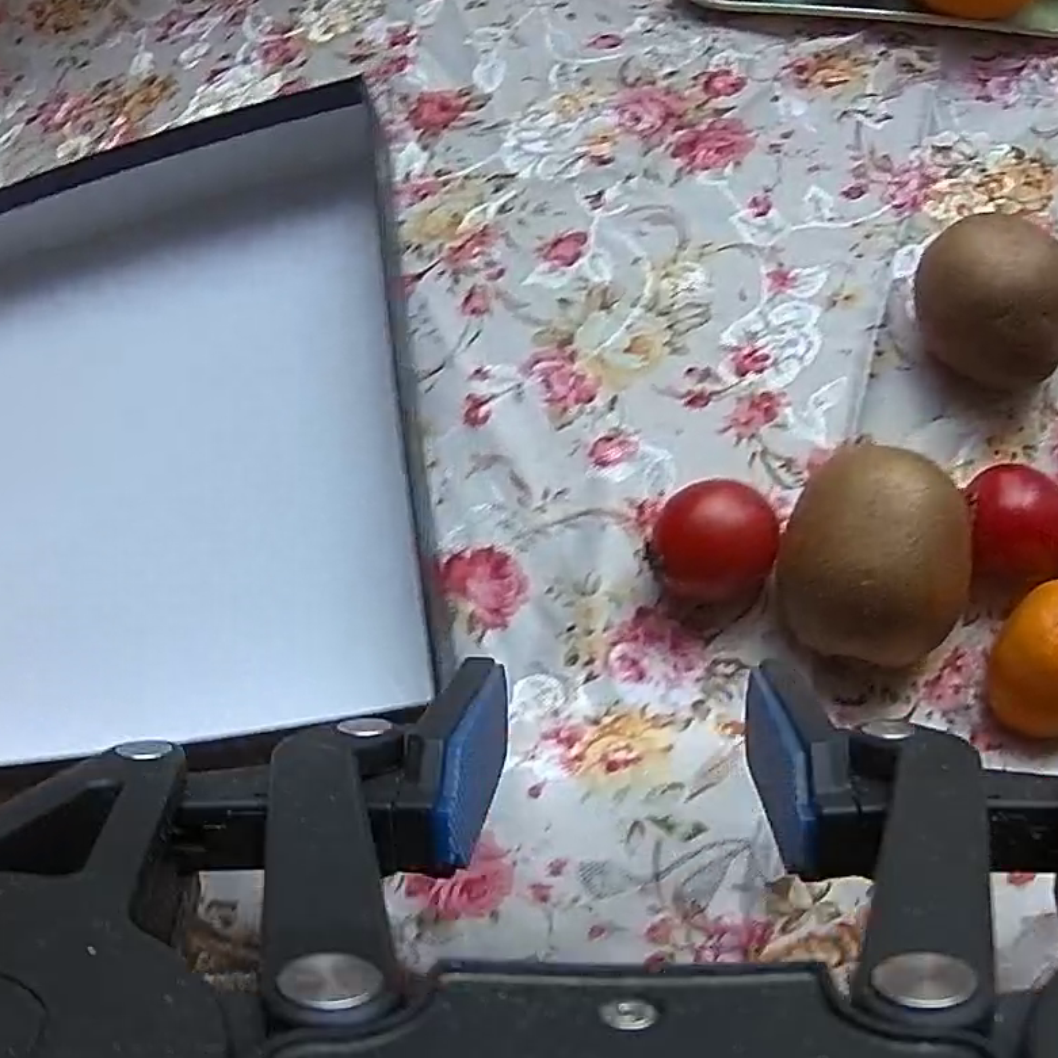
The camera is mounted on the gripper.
the kiwi at pixel 874,545 grip opening (cm) = 5.0
closest between the box and the kiwi at pixel 874,545 = kiwi
line length the kiwi at pixel 874,545 to the box at pixel 68,465 (cm) = 26.3
